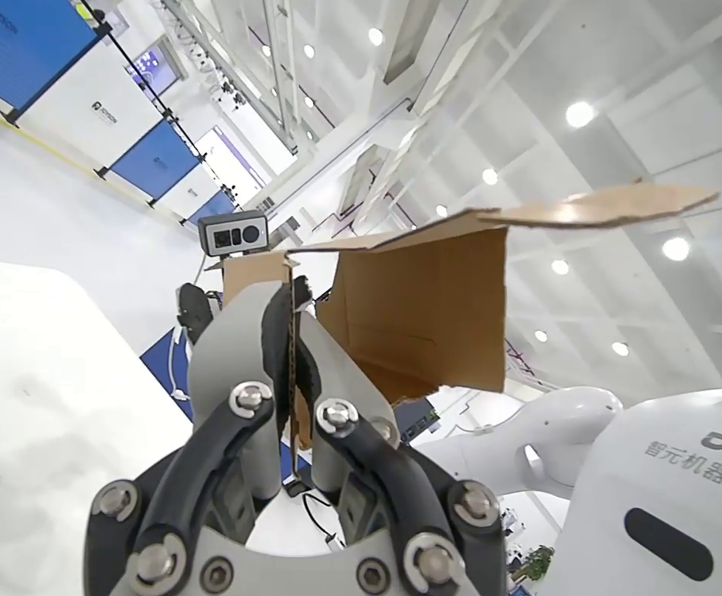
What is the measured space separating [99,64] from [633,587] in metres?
4.11

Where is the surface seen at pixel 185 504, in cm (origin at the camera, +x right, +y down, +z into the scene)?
(-3.2, 3.9, 6.2)

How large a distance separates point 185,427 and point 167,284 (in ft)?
10.48

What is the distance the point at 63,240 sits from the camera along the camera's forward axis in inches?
83.84

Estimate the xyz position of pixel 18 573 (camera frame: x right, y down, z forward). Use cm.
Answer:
(-29.5, 24.1, 24.7)

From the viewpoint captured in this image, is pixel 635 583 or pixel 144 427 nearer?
pixel 635 583

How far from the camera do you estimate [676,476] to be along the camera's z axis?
27.0 centimetres

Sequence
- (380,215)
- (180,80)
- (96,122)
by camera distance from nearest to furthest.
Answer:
(96,122) < (180,80) < (380,215)

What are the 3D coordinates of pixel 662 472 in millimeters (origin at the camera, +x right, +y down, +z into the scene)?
(216, 125, 281)

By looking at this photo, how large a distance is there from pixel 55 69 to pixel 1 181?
1.27m

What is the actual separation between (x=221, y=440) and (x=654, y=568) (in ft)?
1.07

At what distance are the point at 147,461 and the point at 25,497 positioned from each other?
206 millimetres

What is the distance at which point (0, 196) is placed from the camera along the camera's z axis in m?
1.78

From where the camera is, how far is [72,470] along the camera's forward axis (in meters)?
0.37

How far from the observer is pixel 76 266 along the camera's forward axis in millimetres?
2072

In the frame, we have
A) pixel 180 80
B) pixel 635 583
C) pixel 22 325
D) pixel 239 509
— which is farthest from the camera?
pixel 180 80

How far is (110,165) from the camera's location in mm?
3736

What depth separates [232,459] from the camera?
0.08m

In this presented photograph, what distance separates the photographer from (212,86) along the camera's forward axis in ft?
21.46

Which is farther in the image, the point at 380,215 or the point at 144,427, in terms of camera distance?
the point at 380,215

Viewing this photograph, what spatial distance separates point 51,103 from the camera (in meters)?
2.71

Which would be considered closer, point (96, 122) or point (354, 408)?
point (354, 408)

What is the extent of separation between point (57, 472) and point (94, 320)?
0.36m
